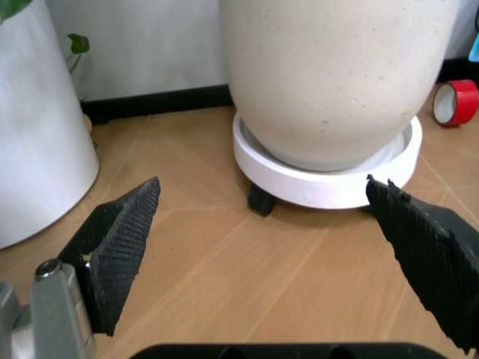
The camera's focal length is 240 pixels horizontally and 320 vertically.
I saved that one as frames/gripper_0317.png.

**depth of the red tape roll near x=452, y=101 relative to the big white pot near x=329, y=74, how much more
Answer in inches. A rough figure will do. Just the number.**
12

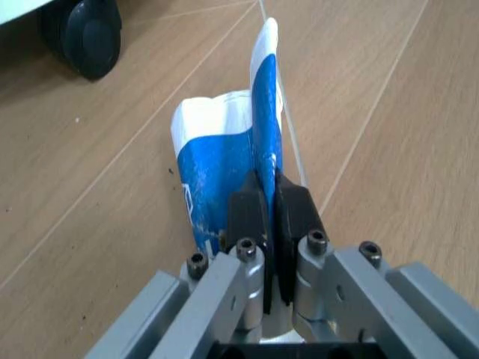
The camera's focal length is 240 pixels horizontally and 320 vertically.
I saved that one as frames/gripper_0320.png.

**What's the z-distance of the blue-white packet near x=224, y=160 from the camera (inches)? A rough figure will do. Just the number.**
6

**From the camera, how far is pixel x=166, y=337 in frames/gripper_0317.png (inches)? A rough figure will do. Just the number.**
15

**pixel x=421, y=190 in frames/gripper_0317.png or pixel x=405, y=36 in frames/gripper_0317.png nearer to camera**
pixel x=405, y=36 in frames/gripper_0317.png

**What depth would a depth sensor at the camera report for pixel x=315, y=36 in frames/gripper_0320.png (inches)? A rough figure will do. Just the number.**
9

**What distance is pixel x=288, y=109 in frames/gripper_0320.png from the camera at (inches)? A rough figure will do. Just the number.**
8

